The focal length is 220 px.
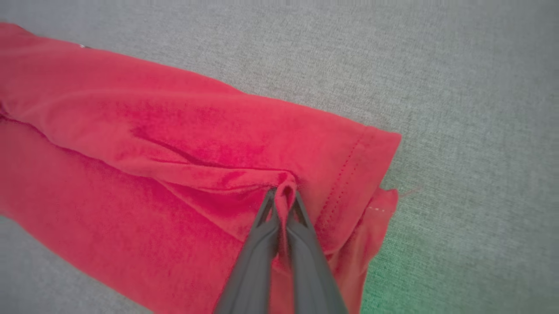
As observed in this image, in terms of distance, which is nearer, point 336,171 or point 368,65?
point 336,171

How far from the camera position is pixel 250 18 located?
6.78 inches

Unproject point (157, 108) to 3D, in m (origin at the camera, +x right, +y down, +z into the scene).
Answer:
(-0.070, -0.028, 0.123)

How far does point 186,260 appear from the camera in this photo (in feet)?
0.367

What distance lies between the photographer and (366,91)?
0.457ft

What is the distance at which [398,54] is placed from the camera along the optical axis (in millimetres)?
149

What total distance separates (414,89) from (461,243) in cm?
9.3

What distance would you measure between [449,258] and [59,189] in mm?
227

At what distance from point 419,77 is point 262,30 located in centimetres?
11.9

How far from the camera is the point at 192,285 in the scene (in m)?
0.108

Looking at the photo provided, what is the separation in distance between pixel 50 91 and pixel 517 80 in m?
0.324

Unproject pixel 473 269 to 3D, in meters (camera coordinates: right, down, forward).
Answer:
(0.096, 0.056, 0.102)

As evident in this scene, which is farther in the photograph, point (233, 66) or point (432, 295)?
point (233, 66)

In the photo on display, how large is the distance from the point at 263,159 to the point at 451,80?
13.6 cm

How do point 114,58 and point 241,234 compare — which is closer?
point 241,234

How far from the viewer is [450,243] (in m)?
0.107

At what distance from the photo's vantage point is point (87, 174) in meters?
0.132

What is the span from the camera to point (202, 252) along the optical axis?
4.41 inches

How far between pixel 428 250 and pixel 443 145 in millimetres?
60

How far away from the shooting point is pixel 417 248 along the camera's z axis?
0.354 feet

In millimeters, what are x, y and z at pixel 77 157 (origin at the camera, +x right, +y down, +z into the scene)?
(-130, 0, 135)
